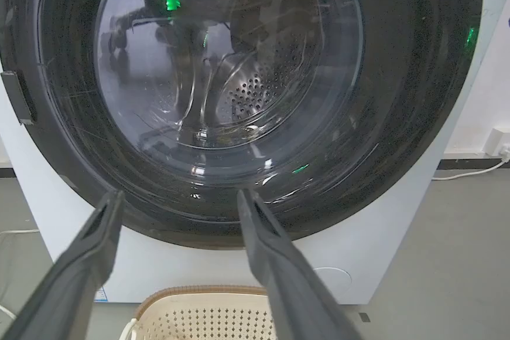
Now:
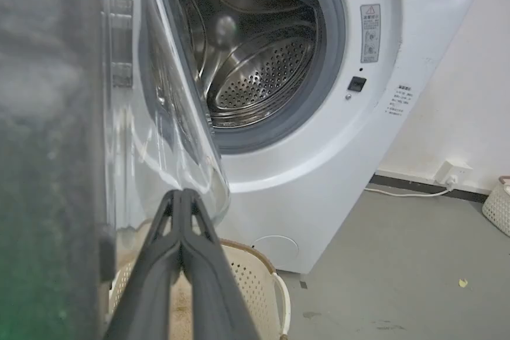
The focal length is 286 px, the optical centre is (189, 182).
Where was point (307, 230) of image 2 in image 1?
[358, 255]
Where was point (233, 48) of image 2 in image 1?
[224, 53]
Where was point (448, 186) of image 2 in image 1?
[503, 157]
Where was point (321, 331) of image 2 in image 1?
out of view
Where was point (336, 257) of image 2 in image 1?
[395, 271]
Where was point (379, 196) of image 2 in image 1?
hidden
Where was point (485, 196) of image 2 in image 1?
out of view
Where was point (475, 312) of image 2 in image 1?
out of view
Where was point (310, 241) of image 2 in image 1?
[364, 267]
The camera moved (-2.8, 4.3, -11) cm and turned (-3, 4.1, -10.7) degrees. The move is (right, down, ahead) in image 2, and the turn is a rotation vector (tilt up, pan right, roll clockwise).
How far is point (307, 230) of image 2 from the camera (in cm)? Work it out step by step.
In image 1: (358, 255)
Lens distortion: small
Without the rotation = (358, 255) rotated by (3, -4.1, 10.7) degrees = (315, 264)
Parallax in y = 264 - 230 = 34 px
Pixels from centre = 264 - 182 = 82 px
Depth = (focal length × move down - pixels from centre × move ahead) / parallax = (286 × 4.3 - 82 × (-11)) / 34 = (1229.8 - (-902)) / 34 = 2131.8 / 34 = 62.7 cm
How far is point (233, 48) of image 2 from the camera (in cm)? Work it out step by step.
In image 1: (224, 53)
Lens distortion: small
Without the rotation = (224, 53) rotated by (3, -4.1, 10.7) degrees = (229, 43)
Parallax in y = 43 - 48 = -5 px, too small to triangulate
Depth by eye ≈ 77.5 cm
